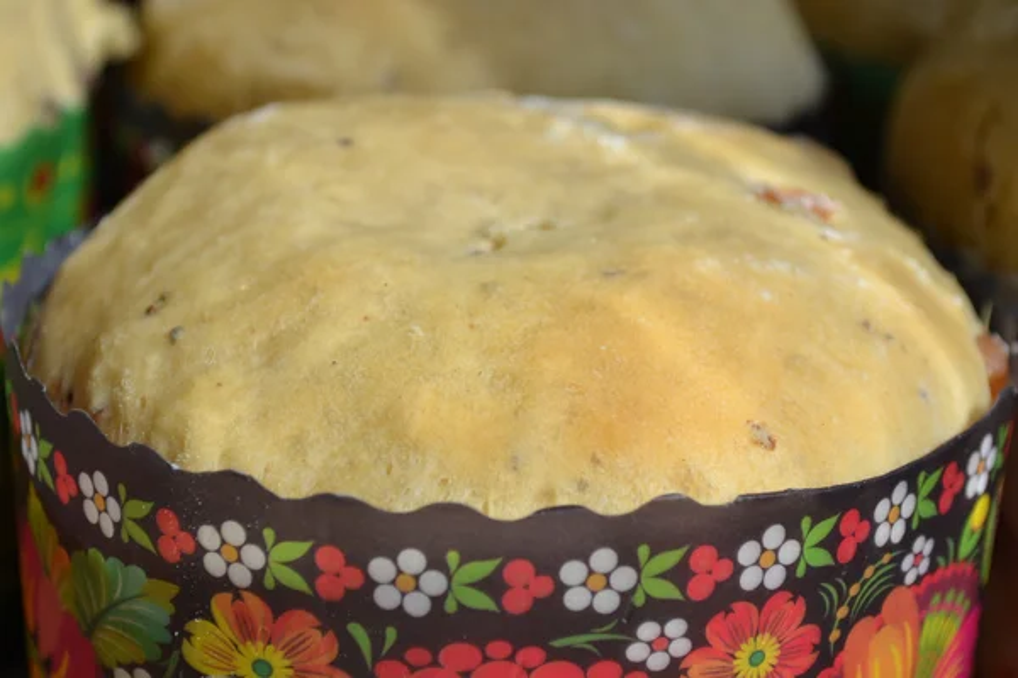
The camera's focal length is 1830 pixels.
Between the surface at (362, 555) and the surface at (984, 295), the greater distance from the camera belongs to the surface at (984, 295).
The distance from the camera to the golden brown crust near (514, 307) comes out to 23.2 centimetres.
Measured from the camera, the surface at (34, 402) is 22.9 centimetres away.
The actual distance between the surface at (457, 560) and the golden brown crust near (514, 307) is close to 3.8 centimetres.
